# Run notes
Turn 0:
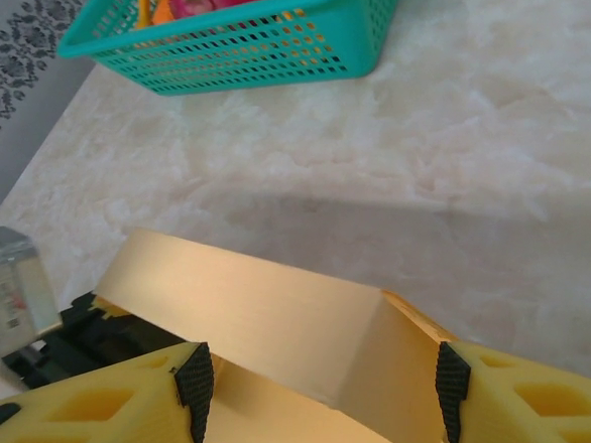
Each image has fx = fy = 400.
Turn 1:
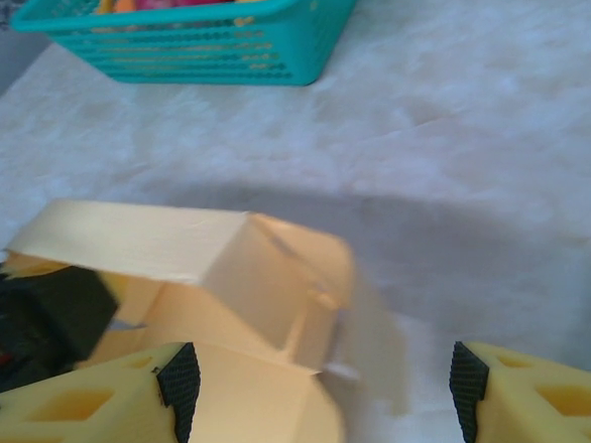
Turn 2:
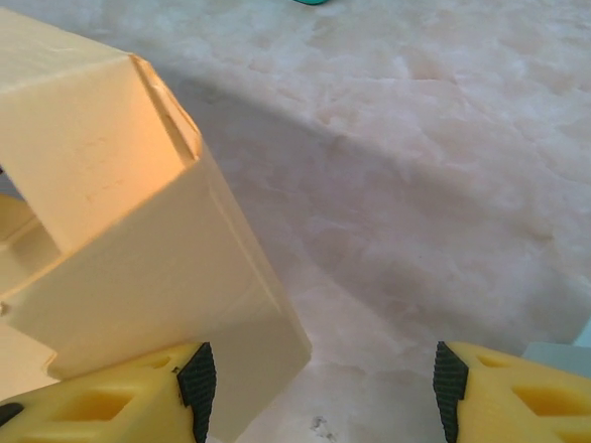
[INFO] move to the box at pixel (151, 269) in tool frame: left 4 cm; up 3 cm; back 0 cm
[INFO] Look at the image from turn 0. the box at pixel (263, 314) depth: 14 cm
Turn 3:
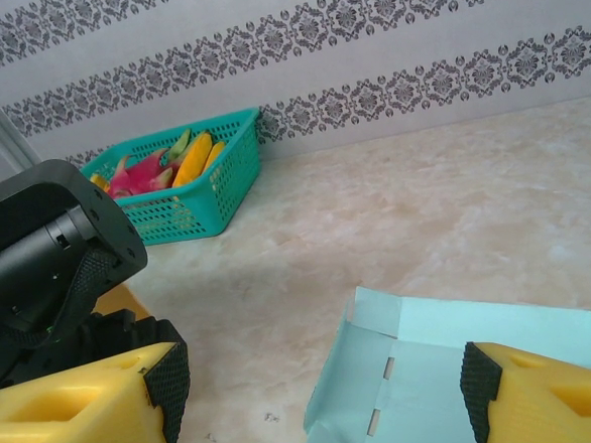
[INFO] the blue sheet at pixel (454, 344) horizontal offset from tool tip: right 11 cm
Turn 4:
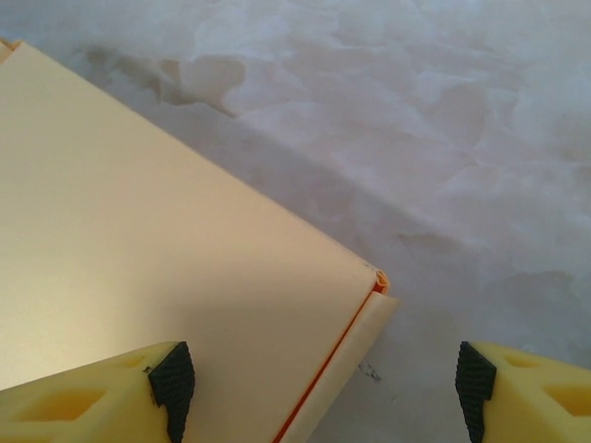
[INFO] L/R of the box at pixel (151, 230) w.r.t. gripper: left
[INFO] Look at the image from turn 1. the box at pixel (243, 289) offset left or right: left 3 cm
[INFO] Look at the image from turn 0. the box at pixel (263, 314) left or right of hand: left
